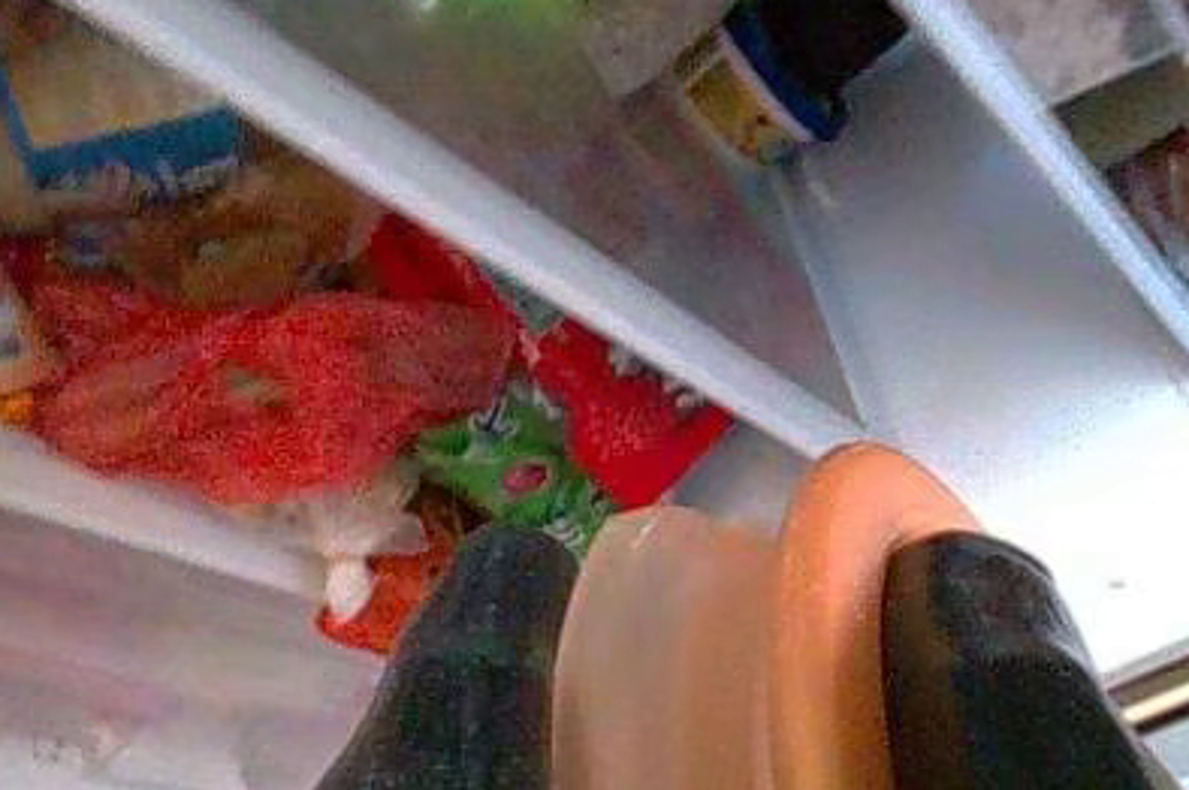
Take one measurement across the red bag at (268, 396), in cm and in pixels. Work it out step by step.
Real size ≈ 17.3 cm
Edge pixels: (56, 386), (478, 407)
Apparent size = √((478 - 56)² + (407 - 386)²) = 423 px
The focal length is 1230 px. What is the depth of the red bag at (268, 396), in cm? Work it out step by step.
Distance from the camera = focal length × real size / apparent size = 1230 × 17.3 / 423 = 50.3 cm
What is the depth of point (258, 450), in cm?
51.9
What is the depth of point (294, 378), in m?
0.508
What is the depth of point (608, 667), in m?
0.086
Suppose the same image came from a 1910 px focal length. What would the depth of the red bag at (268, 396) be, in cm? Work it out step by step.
Distance from the camera = focal length × real size / apparent size = 1910 × 17.3 / 423 = 78.1 cm
